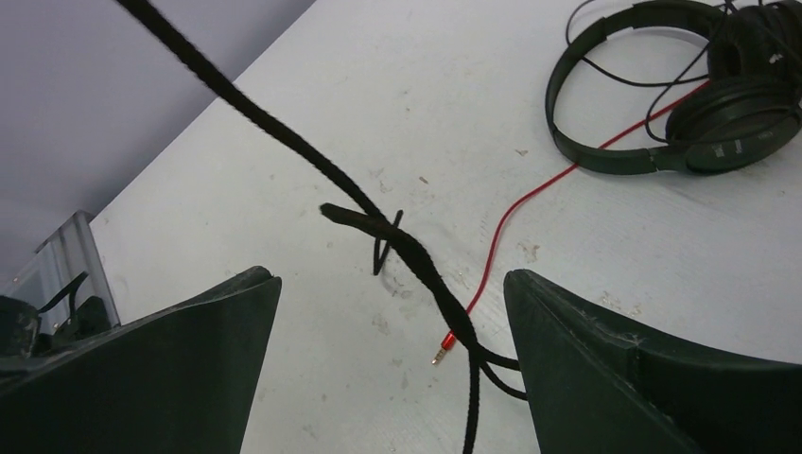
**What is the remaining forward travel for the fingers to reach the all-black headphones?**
about 12.3 centimetres

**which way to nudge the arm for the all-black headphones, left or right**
right

